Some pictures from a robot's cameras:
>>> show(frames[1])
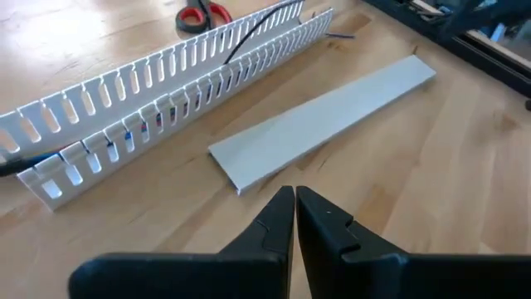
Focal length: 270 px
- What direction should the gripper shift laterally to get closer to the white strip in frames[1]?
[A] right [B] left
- B
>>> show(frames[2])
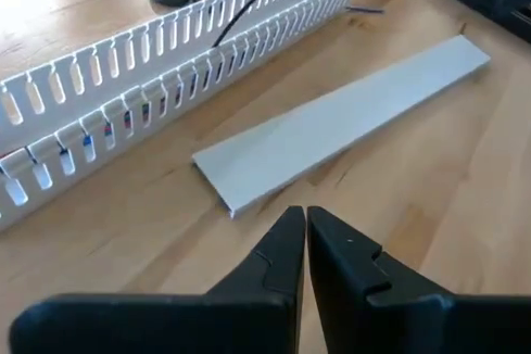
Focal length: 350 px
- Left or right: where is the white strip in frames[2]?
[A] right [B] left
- B
